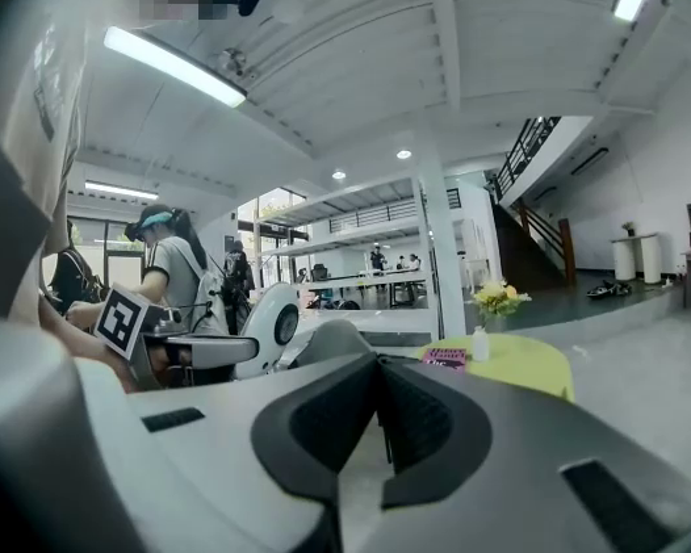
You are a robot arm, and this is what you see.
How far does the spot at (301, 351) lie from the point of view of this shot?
1.28 metres
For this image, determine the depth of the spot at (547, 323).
1.48 metres
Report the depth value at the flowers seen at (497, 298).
0.57 metres
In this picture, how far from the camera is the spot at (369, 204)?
2.23 metres
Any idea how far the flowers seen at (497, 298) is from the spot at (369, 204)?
1.93 metres
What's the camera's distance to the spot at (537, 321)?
1.63 metres
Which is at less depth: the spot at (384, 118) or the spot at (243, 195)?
the spot at (384, 118)
